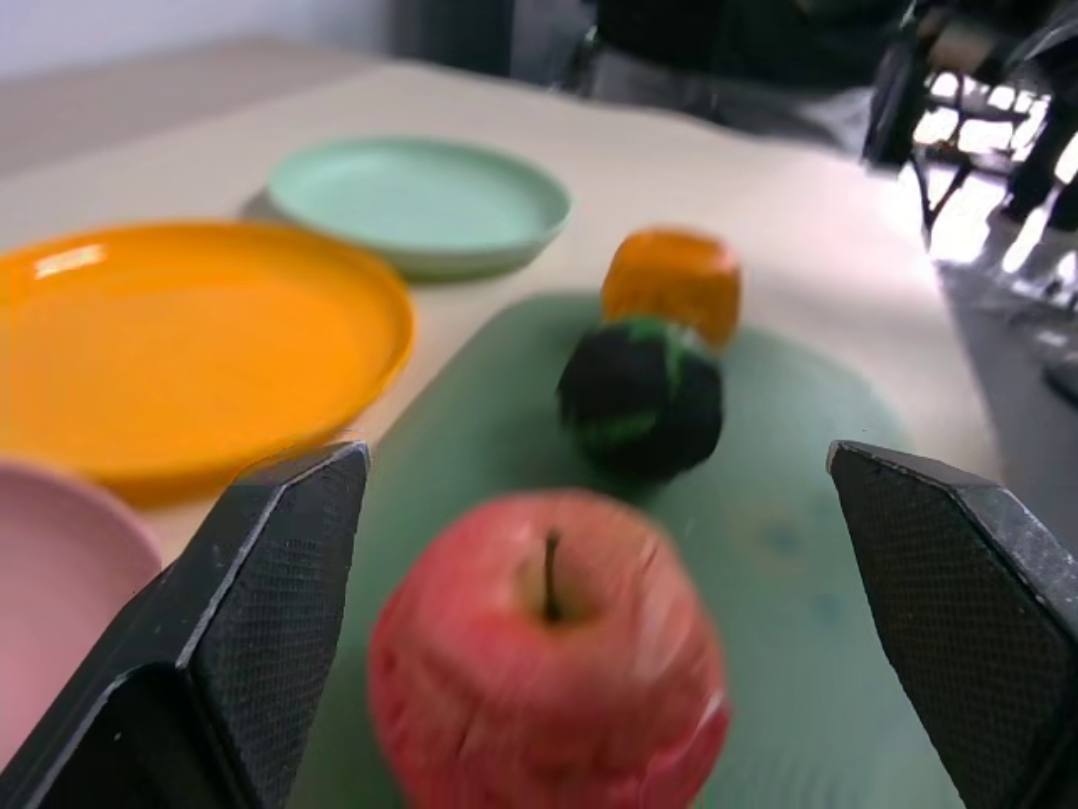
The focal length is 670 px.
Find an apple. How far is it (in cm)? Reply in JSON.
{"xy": [544, 656], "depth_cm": 11.9}
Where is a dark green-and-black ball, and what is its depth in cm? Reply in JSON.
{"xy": [642, 380], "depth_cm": 22.6}
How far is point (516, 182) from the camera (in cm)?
48.4
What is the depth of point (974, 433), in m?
0.324
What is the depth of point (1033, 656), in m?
0.061
